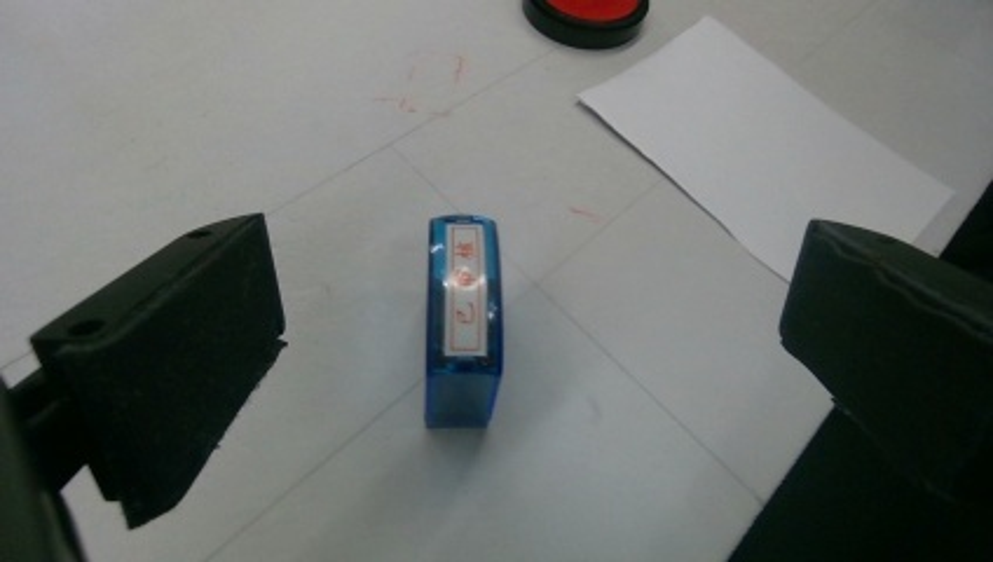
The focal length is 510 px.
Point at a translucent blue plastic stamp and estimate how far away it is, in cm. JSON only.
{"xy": [464, 249], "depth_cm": 13.6}
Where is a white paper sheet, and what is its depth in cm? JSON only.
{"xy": [774, 162], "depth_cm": 24.0}
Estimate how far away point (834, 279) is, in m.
0.077
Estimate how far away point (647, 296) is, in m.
0.199
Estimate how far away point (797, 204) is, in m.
0.229
